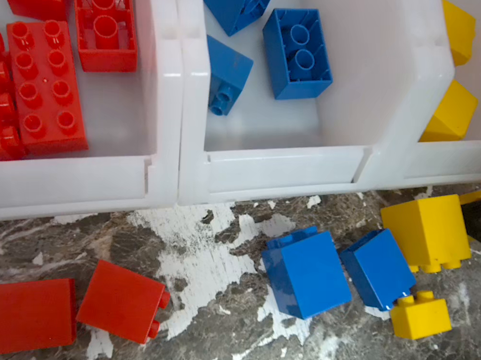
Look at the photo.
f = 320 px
If a printer prints this photo starting from its top edge, which of the small yellow brick located at (420,318) or the blue brick located at (292,32) gets printed first? the blue brick
If the image were flipped top to bottom before planning, on which side, left or right, would the small yellow brick located at (420,318) appear? right
Would you need to add to the small yellow brick located at (420,318)'s x-coordinate to reach the centre's x? no
